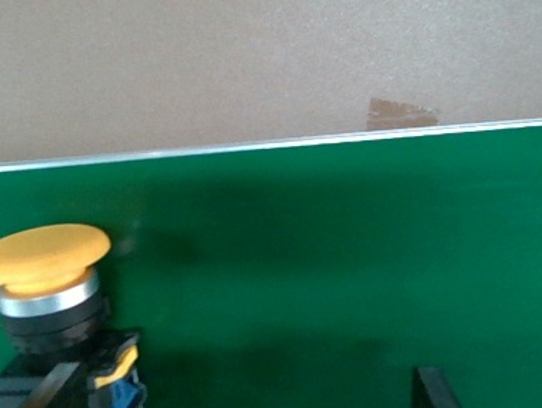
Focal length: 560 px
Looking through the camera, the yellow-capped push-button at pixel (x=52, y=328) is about 17.3cm away.
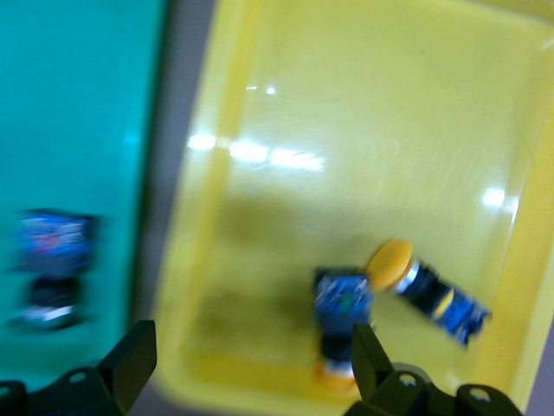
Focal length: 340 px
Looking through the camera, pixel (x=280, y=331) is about 24.8cm away.
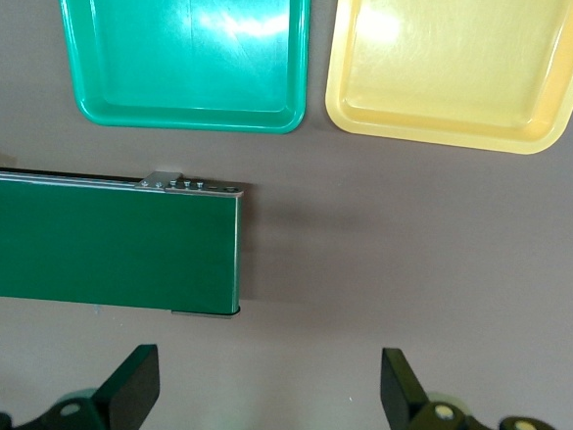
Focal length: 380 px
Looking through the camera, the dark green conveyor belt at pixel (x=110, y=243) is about 43.1cm away.
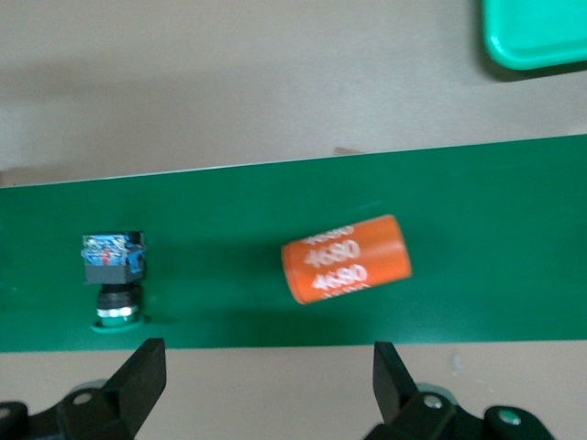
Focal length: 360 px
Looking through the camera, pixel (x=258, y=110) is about 33.5cm away.
